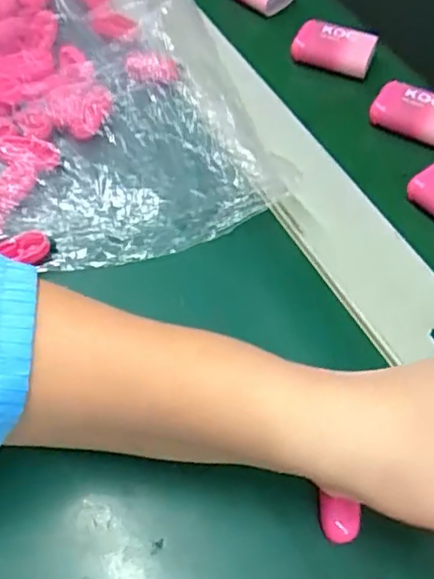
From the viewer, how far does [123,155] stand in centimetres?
33.9

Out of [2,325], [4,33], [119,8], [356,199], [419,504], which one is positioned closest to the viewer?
[419,504]

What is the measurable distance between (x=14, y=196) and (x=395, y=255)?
19.6 cm

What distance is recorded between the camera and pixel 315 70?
0.43 meters

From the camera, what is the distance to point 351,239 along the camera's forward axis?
31.1 cm

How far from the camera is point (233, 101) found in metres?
0.34

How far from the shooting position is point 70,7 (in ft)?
1.15

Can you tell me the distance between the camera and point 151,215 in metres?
0.33

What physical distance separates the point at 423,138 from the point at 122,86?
17.8 centimetres

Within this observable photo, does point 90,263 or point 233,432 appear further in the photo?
point 90,263

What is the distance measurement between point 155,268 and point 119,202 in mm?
41

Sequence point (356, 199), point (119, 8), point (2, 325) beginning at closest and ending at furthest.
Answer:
point (2, 325) < point (356, 199) < point (119, 8)

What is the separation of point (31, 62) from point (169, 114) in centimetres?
9.8

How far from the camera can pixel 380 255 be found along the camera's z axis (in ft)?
1.00

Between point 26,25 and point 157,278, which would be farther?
point 26,25

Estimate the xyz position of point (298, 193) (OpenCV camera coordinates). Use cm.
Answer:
(4.2, -4.9, 32.1)

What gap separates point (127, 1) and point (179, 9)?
0.03 m

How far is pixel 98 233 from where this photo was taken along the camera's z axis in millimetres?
323

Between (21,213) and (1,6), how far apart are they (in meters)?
0.16

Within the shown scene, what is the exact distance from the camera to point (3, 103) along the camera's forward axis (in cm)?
35.9

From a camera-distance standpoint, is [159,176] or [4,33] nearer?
[159,176]

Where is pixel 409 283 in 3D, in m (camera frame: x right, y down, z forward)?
(0.095, -0.002, 0.301)

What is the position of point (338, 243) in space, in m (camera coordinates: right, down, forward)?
(0.062, -0.023, 0.313)
